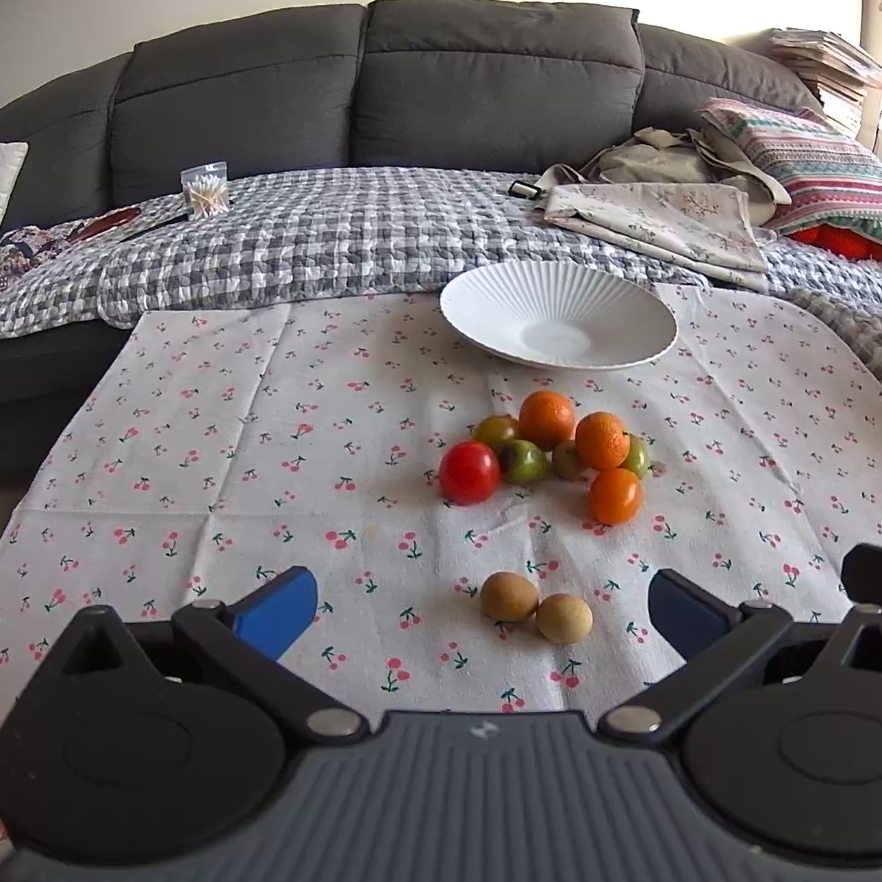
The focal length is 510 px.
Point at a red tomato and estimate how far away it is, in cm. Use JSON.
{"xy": [468, 472], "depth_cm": 29.9}
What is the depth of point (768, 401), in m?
0.417
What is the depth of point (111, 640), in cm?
6.7
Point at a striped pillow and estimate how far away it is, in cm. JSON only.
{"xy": [833, 179], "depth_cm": 60.0}
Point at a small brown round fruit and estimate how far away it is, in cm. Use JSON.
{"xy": [510, 598], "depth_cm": 24.3}
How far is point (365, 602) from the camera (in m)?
0.259
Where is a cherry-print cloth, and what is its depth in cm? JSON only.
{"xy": [240, 447], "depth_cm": 34.5}
